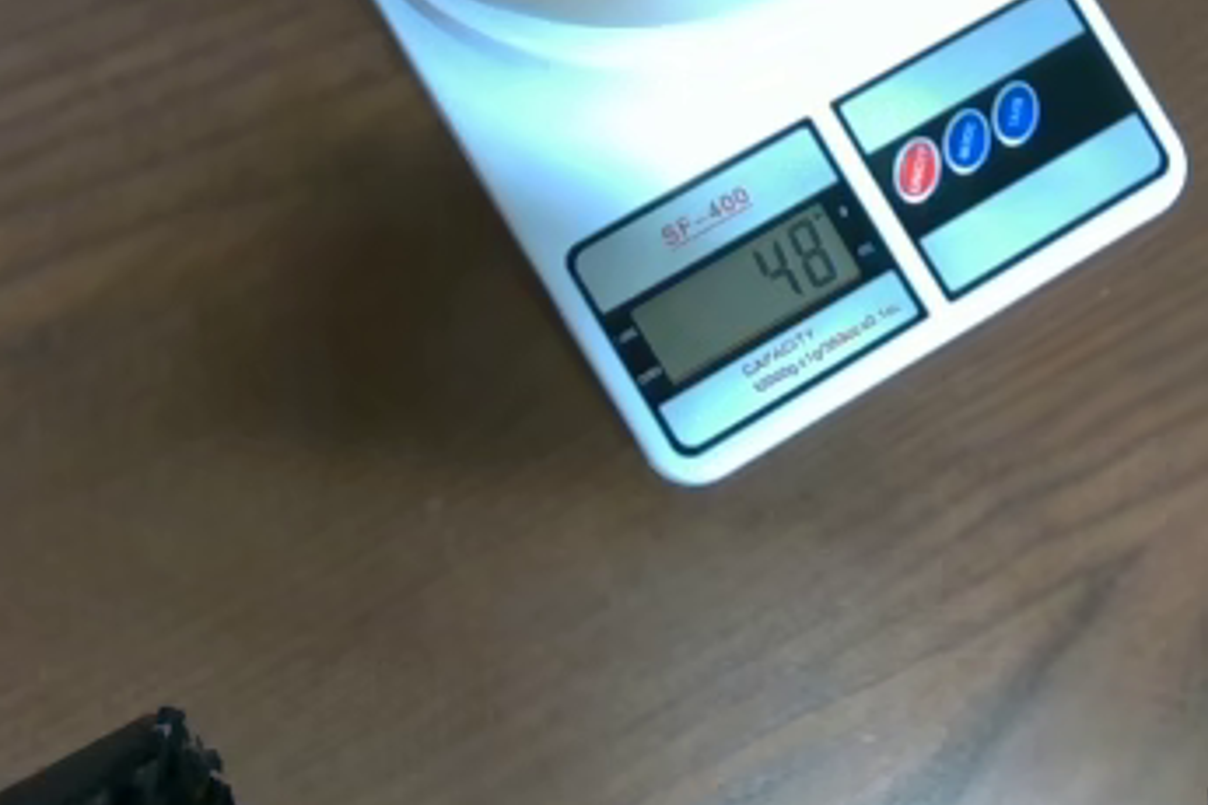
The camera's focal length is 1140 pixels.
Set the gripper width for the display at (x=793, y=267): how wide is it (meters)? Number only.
0.021
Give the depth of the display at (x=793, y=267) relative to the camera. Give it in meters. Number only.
0.269
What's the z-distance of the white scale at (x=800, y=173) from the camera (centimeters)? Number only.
27.1
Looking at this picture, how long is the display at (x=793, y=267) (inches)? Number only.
2.1
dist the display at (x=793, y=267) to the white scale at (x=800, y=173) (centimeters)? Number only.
2.3
